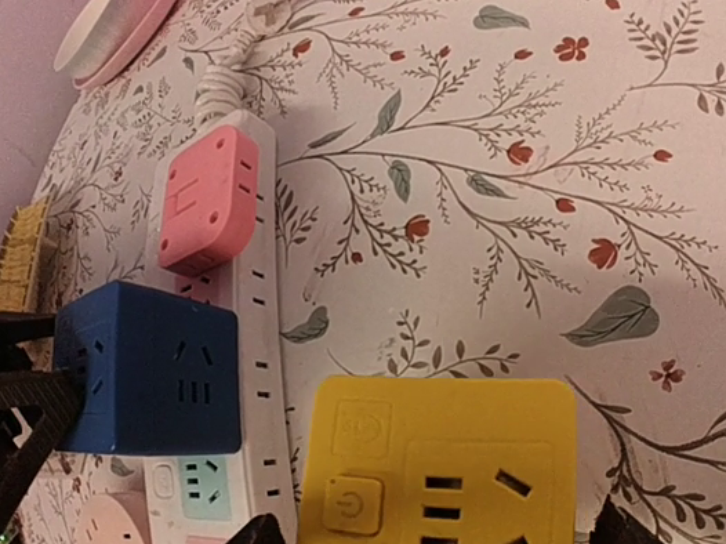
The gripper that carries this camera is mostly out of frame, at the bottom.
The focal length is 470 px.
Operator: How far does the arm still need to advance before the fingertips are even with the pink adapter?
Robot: 11.6 centimeters in the pointing direction.
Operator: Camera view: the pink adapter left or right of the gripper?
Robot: I'd say left.
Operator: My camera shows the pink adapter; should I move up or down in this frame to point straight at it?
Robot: The gripper should go up.
